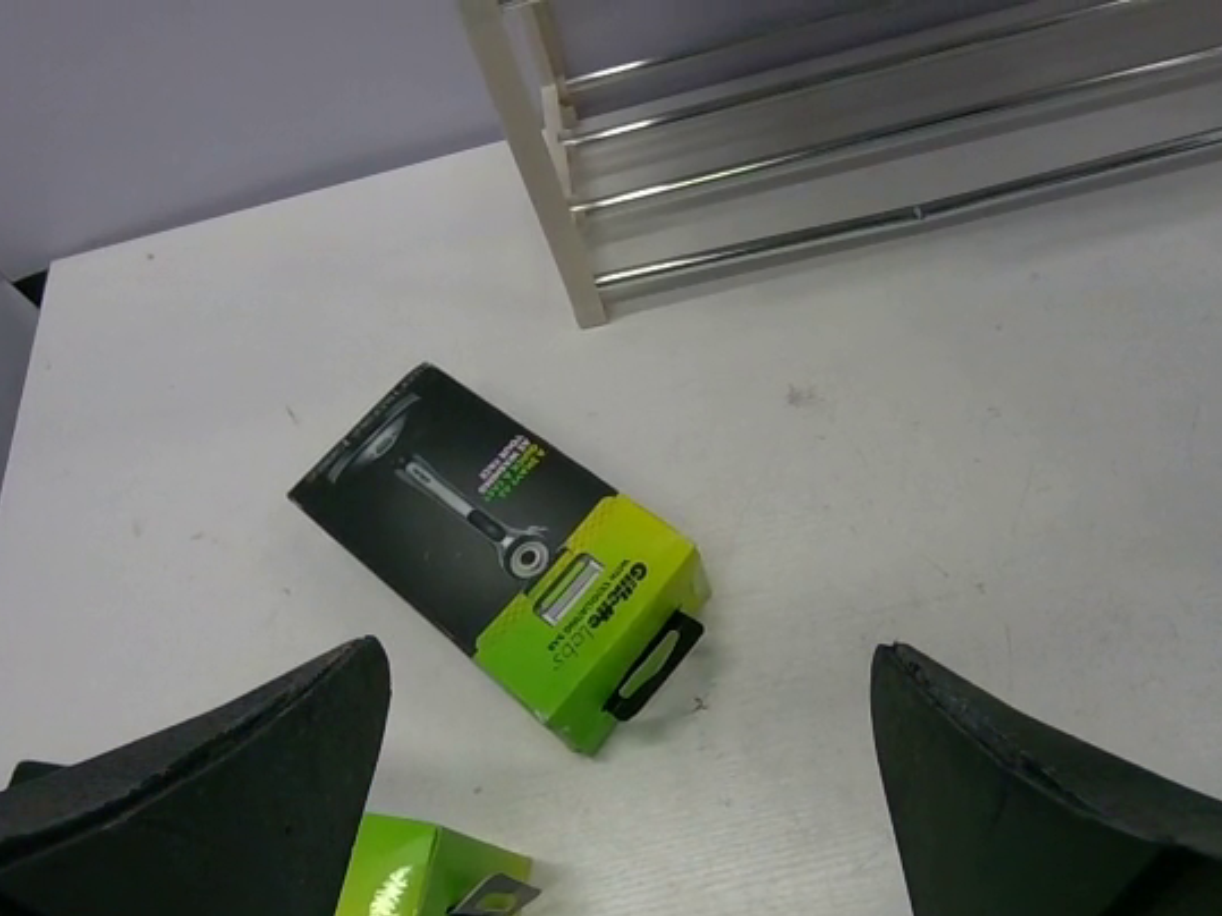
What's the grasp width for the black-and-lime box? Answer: 94 millimeters
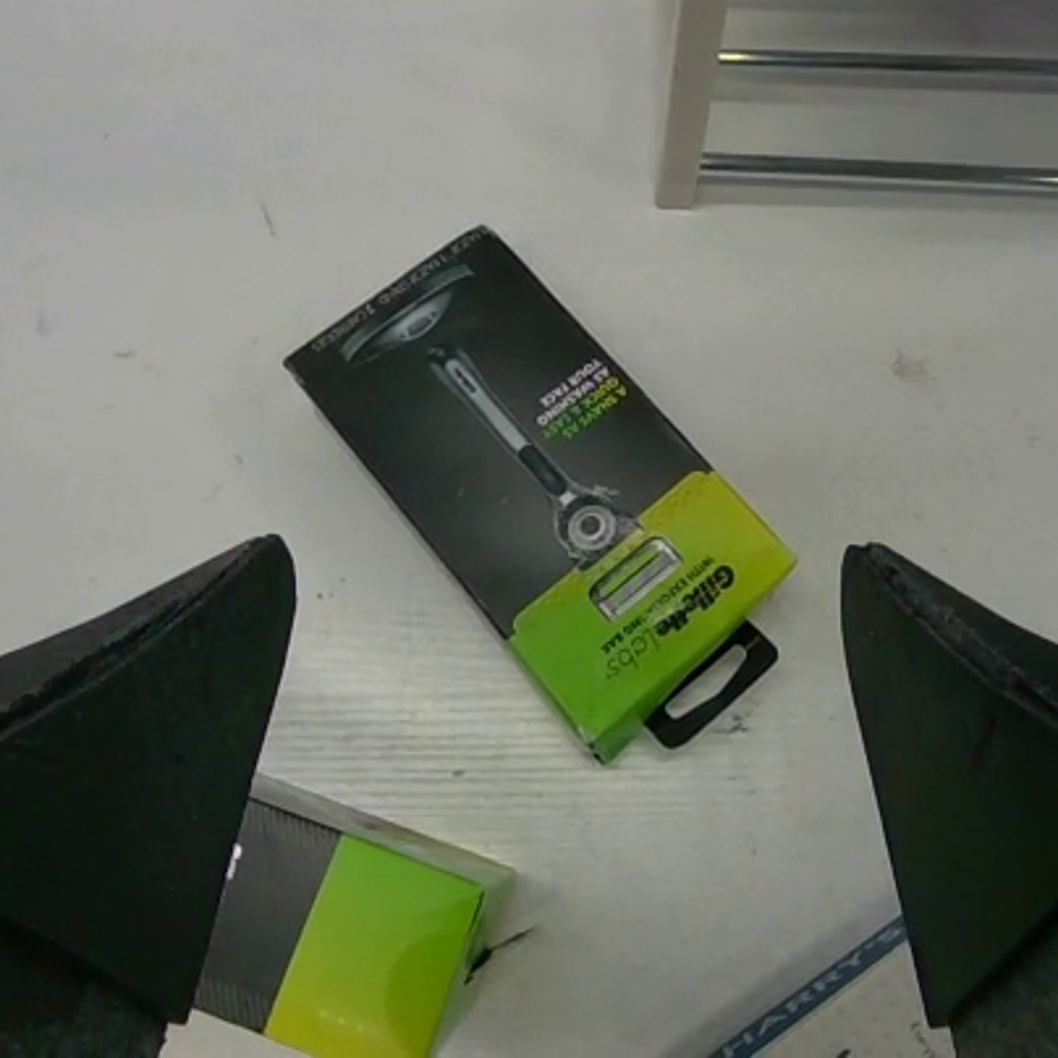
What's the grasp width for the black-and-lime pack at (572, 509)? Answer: 95 millimeters
